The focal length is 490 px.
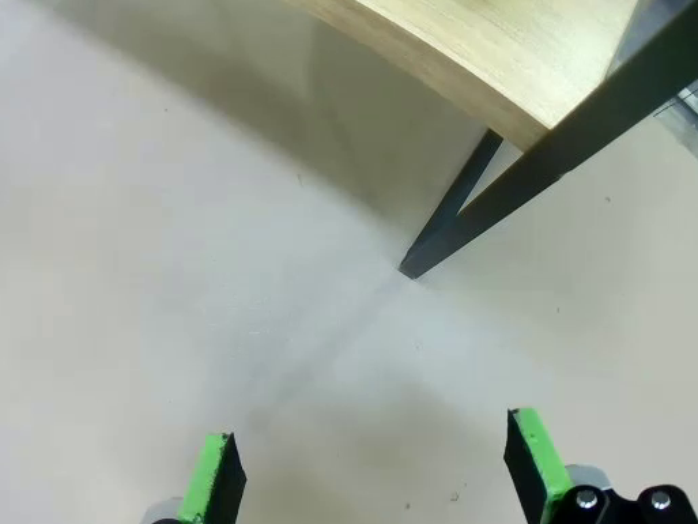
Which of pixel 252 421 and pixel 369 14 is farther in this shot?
pixel 252 421

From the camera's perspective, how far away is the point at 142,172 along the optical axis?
0.847ft

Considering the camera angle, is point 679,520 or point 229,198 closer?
point 679,520

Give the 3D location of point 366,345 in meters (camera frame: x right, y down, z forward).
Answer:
(0.009, 0.043, 0.253)

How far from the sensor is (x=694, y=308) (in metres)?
0.28

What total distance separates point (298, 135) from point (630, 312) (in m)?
0.23

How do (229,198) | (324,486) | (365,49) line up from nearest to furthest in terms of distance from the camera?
(324,486), (229,198), (365,49)

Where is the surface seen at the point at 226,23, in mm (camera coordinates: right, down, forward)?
(-78, -153, 282)

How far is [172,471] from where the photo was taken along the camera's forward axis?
0.751 ft

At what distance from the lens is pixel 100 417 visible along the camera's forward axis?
230 millimetres

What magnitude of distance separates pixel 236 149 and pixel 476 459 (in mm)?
218

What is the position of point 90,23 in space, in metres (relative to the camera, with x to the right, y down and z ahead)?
(-0.175, -0.163, 0.274)

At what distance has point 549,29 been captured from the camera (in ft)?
0.37

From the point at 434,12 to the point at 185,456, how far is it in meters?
0.23

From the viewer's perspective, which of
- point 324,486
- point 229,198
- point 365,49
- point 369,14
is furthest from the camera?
point 365,49

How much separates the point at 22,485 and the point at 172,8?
12.15 inches

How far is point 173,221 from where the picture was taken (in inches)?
10.03

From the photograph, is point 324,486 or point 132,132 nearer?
point 324,486

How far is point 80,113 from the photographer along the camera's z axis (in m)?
0.26

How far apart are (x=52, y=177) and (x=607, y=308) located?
0.34 m

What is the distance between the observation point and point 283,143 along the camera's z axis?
0.886 ft

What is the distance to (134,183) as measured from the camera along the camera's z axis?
0.26 m

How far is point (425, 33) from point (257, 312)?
0.18m
